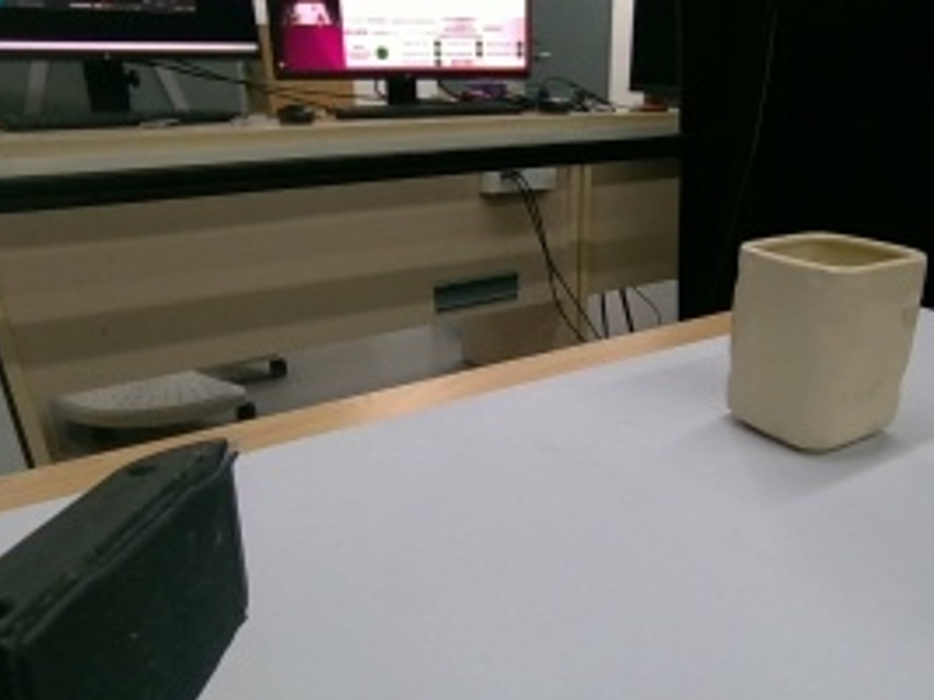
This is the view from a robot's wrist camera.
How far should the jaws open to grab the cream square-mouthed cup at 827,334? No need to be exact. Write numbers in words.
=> ninety-eight millimetres
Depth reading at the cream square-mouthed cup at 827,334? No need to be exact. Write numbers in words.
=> four hundred millimetres
